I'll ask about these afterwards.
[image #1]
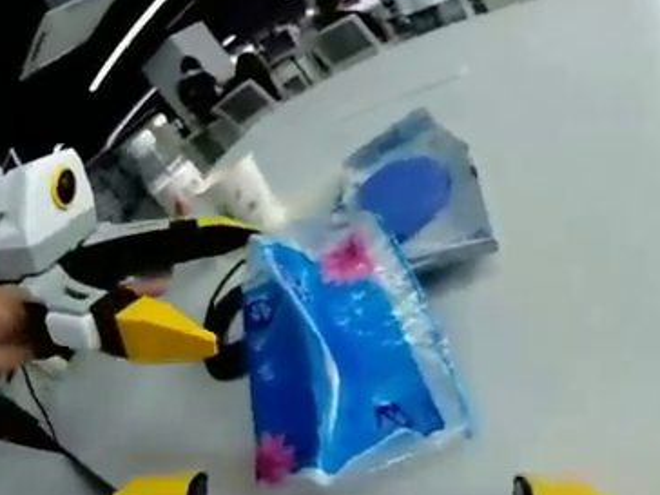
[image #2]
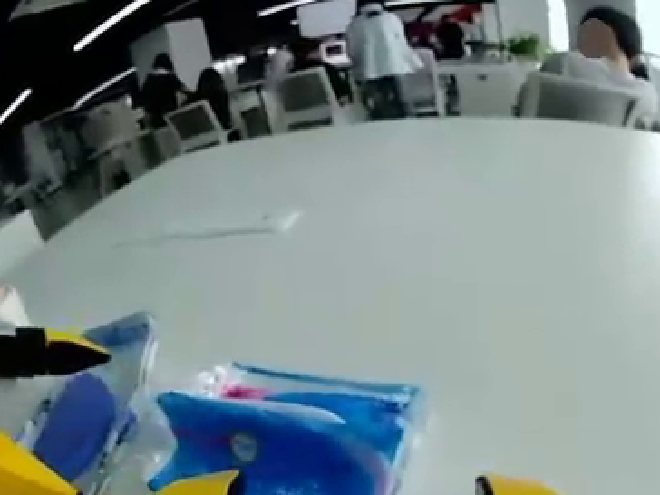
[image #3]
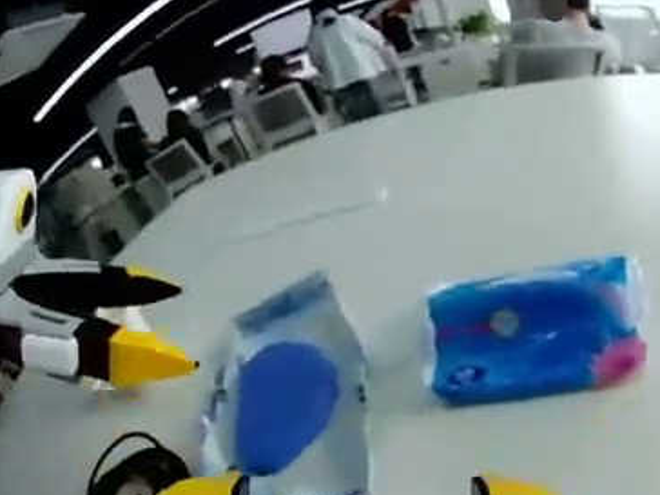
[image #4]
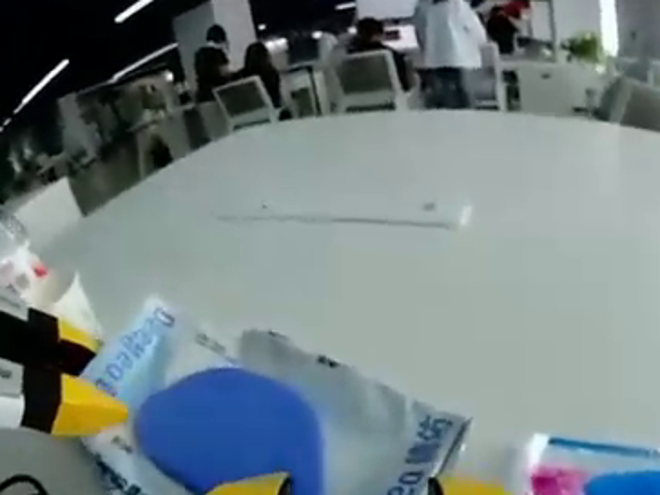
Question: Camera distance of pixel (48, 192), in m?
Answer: 1.648

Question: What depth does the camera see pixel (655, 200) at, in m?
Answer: 0.336

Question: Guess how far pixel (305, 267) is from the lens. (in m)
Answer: 0.327

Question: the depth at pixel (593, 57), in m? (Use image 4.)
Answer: 2.305

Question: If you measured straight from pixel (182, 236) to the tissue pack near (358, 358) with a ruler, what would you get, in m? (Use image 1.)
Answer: 0.161

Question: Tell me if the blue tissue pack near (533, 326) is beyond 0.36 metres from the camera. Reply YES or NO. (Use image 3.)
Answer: NO

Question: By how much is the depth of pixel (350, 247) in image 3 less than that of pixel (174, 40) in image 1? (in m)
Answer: 4.001

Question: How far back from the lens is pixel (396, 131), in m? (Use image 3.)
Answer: 0.802

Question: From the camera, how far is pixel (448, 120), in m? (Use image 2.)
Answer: 0.856

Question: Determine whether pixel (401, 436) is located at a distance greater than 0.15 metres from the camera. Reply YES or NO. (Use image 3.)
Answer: YES

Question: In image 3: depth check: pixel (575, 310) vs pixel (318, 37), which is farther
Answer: pixel (318, 37)

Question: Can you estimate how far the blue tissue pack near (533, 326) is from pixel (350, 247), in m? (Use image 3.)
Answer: 0.236

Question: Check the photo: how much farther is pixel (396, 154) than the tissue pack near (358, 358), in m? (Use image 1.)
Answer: 0.180

